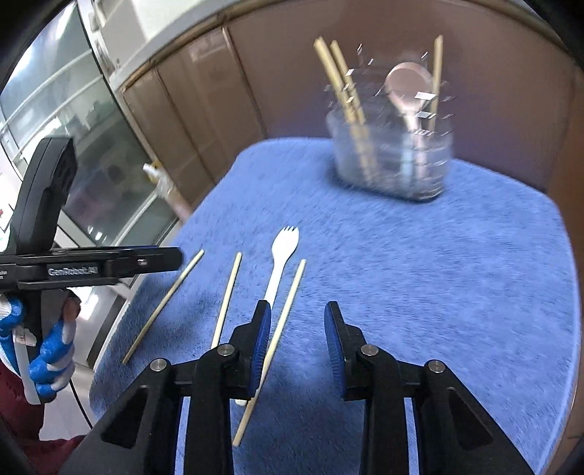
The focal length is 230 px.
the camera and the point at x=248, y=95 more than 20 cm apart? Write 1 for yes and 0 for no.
1

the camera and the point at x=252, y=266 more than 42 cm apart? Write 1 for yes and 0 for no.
0

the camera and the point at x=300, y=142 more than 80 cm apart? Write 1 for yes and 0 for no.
0

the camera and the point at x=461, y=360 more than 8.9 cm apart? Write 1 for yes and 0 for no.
1

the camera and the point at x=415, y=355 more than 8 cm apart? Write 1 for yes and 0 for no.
1

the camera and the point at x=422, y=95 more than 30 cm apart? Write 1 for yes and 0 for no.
0

